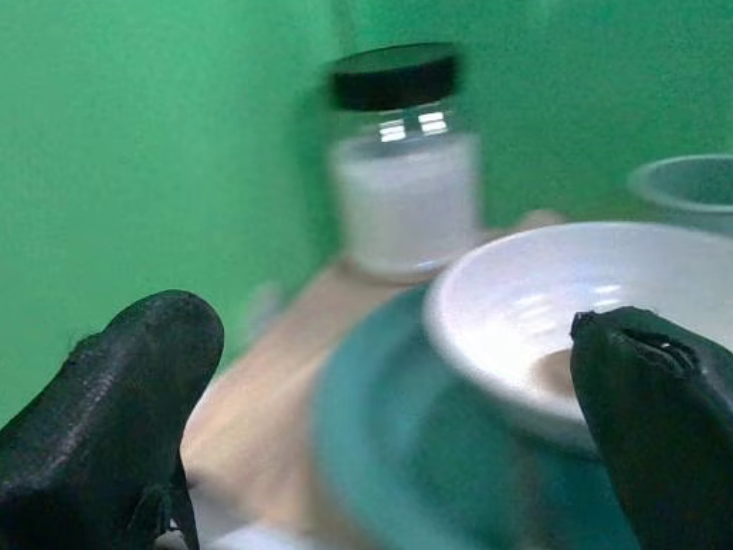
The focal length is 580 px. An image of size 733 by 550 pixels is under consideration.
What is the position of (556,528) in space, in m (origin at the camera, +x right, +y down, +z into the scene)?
(0.072, 0.096, 0.221)

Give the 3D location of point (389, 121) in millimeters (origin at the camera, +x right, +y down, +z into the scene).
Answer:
(15, -101, 383)

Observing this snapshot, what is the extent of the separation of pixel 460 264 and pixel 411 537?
0.137 m

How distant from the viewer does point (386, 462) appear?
25.9 cm

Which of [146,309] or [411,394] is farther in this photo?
[411,394]

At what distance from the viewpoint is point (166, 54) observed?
0.322 metres

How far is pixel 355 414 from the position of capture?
280 mm

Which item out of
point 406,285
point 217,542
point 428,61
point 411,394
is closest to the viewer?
point 217,542

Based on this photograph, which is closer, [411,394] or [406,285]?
[411,394]

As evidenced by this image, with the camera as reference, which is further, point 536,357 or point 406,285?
point 406,285

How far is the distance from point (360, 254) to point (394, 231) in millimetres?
37

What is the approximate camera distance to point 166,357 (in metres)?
0.078

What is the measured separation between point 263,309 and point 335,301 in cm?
5.3

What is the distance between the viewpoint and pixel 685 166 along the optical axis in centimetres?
38.9

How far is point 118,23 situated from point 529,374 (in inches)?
10.85

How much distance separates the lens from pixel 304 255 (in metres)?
0.439

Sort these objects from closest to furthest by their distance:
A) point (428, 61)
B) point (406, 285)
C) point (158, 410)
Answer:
1. point (158, 410)
2. point (428, 61)
3. point (406, 285)

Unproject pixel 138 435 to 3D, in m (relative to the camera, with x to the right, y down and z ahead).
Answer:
(-0.028, 0.020, 0.070)

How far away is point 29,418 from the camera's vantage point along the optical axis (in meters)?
0.061

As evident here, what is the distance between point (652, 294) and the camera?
30.3cm

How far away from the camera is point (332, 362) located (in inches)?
12.03

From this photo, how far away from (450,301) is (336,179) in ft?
0.583

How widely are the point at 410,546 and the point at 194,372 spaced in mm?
157
